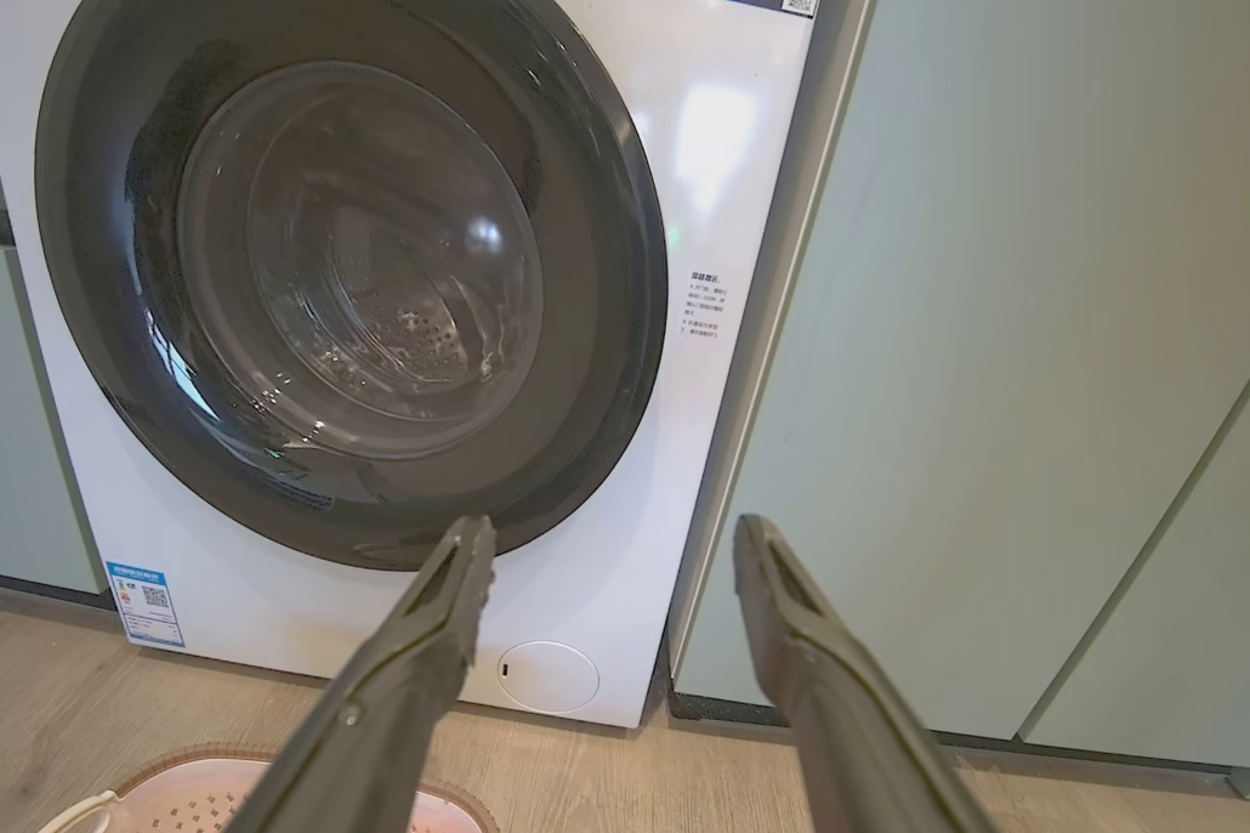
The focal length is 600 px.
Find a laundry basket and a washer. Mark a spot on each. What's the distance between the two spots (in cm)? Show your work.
Laundry basket: at (164, 815), depth ≈ 44.9 cm
Washer: at (391, 210), depth ≈ 46.9 cm
Offset across the image ≈ 50.3 cm
Depth offset = 46.9 − 44.9 = 2.0 cm
Distance = √(offset across the image² + depth offset²) = √(50.3² + 2.0²) = 50.3 cm
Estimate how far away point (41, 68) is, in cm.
41.4
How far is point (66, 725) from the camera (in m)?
0.614
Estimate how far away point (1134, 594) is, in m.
0.602
